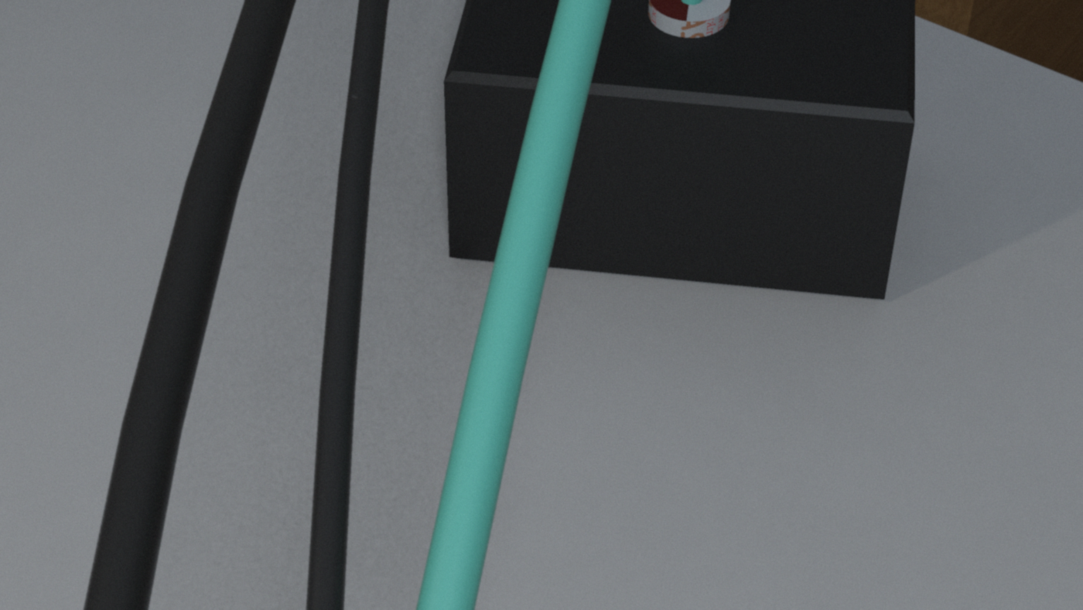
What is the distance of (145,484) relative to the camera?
8.31 inches

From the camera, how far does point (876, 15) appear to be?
52.4 cm

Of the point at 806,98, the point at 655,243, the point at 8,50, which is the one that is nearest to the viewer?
the point at 806,98

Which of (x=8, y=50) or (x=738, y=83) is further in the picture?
(x=8, y=50)

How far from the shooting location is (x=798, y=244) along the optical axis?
527 mm

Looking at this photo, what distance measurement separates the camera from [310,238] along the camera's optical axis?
55.5cm

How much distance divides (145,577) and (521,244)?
0.052m

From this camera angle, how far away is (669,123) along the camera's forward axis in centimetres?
50.6

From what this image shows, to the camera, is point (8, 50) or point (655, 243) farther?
point (8, 50)

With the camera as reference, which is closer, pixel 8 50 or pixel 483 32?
pixel 483 32

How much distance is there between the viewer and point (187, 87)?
0.602 meters

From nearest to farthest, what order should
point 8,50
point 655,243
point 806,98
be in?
point 806,98, point 655,243, point 8,50

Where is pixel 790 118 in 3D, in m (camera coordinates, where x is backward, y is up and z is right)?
(-0.500, 0.045, 0.061)

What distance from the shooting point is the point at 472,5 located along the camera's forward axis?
526 millimetres

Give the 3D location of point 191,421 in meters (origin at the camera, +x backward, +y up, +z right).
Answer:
(-0.506, -0.029, -0.086)

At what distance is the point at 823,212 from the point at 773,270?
2.4cm

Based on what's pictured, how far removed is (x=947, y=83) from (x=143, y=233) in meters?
0.238

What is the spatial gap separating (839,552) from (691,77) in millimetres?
122

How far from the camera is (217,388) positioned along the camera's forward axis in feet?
1.687

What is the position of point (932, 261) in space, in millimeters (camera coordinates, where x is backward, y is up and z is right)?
(-550, 12, 105)

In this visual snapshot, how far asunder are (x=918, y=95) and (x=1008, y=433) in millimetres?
135

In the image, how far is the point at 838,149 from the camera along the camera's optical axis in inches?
19.85

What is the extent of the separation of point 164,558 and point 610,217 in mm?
144
